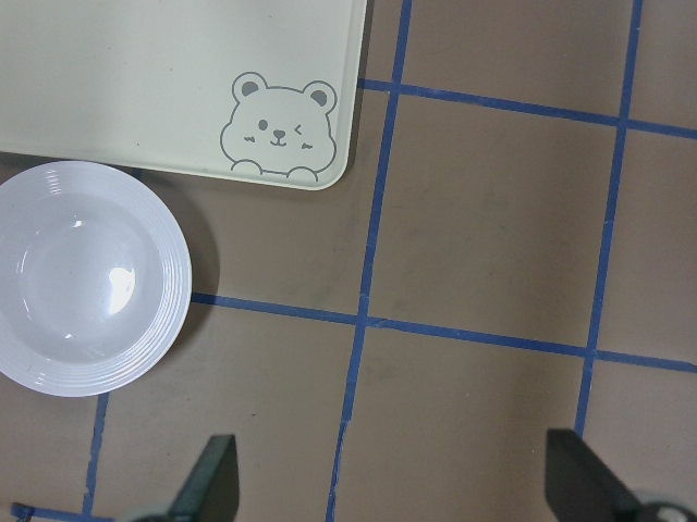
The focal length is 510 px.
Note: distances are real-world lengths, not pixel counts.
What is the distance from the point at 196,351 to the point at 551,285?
0.367m

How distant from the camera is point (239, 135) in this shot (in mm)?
506

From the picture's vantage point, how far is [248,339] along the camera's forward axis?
0.513 meters

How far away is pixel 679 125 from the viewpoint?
0.517 meters

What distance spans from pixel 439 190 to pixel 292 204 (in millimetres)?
149

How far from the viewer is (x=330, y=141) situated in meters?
0.508

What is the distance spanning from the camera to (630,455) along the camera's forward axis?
523 millimetres

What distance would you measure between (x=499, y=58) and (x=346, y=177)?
0.196m

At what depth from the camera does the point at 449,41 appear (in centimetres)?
51.0

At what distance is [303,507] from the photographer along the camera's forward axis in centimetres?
51.7

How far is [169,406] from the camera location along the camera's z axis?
0.513 meters

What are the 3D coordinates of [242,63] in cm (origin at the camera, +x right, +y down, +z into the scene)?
(-10.8, -19.7, 50.5)

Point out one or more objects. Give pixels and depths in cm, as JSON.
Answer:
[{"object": "plate", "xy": [82, 278], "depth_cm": 50.3}]

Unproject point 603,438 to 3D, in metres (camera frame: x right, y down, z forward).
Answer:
(0.261, 0.184, 0.522)

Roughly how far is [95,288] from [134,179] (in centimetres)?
11.9
